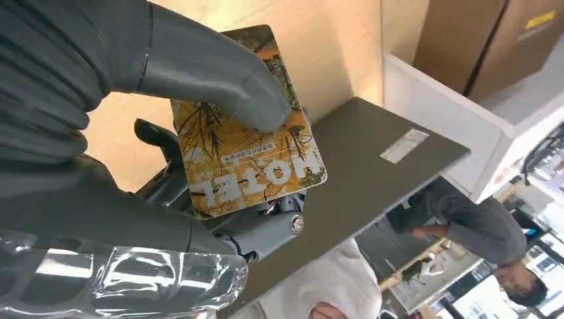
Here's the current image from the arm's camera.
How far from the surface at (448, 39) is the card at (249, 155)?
About 0.492 meters.

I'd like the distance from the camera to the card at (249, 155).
About 0.123 meters.

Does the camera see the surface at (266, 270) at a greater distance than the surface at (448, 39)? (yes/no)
No.

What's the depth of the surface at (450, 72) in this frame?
About 0.497 meters.

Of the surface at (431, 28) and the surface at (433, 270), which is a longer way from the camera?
The surface at (433, 270).

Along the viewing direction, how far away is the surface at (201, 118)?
About 0.127 meters.

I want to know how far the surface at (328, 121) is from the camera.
About 0.520 meters.

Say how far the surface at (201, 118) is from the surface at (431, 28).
About 0.511 meters.

